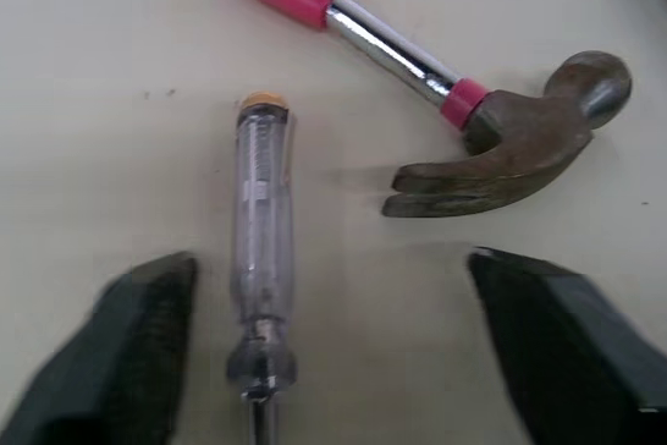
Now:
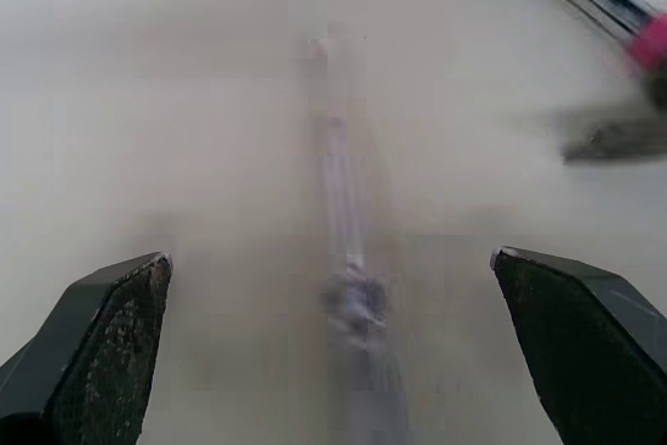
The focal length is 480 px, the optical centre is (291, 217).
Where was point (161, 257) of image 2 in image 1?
on the gripper
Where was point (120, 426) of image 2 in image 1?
on the gripper
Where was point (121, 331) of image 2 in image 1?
on the gripper
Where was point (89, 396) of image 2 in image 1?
on the gripper
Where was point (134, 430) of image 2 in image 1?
on the gripper
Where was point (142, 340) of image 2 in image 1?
on the gripper
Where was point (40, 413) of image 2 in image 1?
on the gripper
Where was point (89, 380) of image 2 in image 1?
on the gripper
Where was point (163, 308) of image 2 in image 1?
on the gripper
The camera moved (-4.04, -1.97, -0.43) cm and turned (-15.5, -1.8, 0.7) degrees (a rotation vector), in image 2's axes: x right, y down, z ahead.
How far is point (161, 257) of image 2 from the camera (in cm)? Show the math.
In image 1: it moves with the camera, so can't triangulate
Estimated depth ≈ 10.0 cm
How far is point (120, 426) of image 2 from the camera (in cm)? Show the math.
In image 1: it moves with the camera, so can't triangulate
Estimated depth ≈ 7.1 cm
